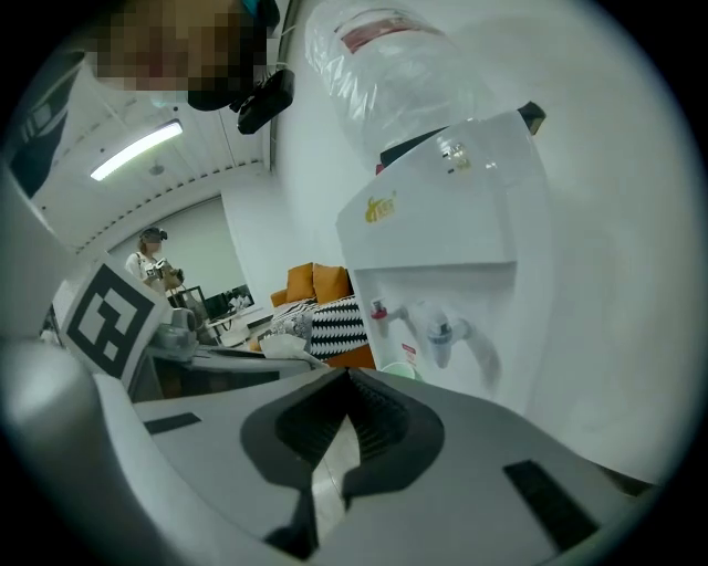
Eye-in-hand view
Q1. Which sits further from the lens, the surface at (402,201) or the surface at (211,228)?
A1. The surface at (211,228).

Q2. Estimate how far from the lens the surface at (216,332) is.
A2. 2.34 meters.

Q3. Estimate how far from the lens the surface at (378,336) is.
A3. 0.32 meters.

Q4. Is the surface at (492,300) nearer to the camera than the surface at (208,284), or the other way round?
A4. The surface at (492,300).

